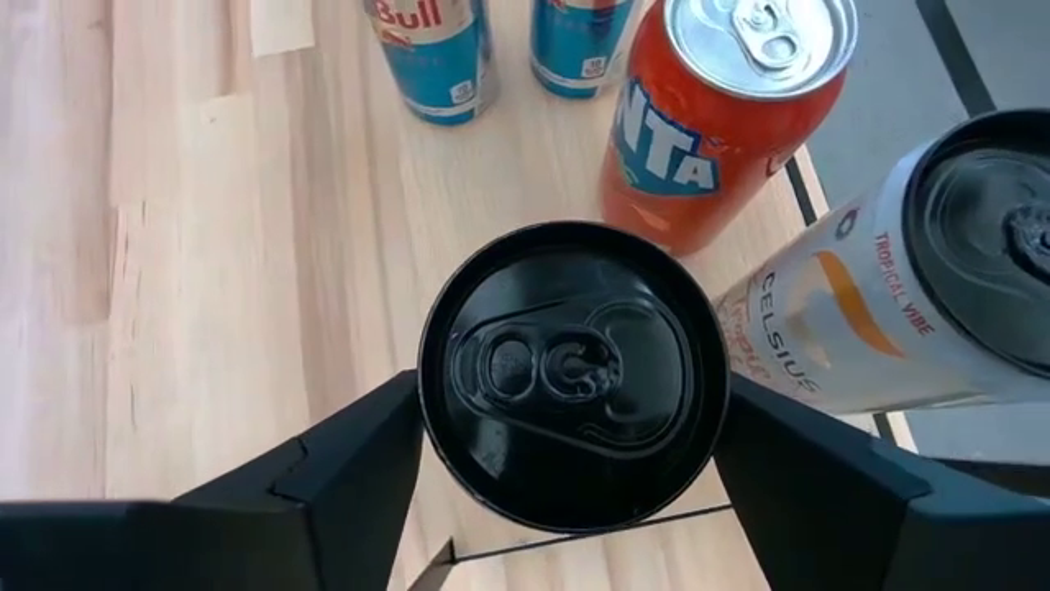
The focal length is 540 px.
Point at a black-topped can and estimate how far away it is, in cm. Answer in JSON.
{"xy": [575, 366], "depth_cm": 9.7}
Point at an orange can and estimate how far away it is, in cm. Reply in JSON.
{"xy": [730, 91], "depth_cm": 14.6}
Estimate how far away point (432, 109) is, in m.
0.269
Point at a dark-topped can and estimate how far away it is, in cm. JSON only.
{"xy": [888, 319], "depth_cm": 10.8}
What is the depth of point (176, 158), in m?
0.333
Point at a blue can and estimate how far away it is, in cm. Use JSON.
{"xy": [432, 32], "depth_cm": 21.6}
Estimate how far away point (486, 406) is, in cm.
9.7
